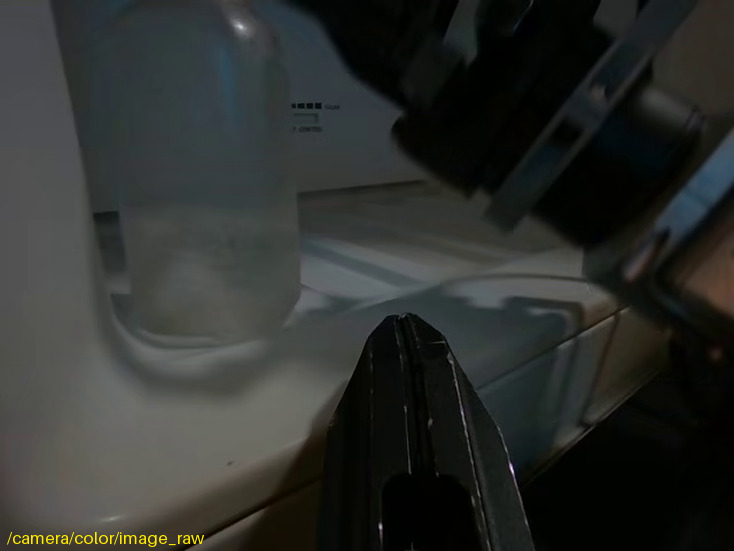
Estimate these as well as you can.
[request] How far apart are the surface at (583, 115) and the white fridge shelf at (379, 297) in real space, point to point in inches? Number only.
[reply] 3.7
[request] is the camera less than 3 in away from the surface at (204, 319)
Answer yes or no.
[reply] No.
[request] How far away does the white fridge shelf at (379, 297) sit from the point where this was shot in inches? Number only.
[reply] 6.8
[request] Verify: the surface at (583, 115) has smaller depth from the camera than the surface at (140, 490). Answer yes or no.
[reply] No.
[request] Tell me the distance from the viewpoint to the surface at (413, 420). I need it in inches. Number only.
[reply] 2.7
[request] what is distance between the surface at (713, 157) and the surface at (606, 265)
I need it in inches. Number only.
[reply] 1.2
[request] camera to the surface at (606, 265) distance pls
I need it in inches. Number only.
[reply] 4.5
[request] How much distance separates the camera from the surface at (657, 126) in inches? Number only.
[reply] 4.2
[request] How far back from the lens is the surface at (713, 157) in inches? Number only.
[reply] 3.9
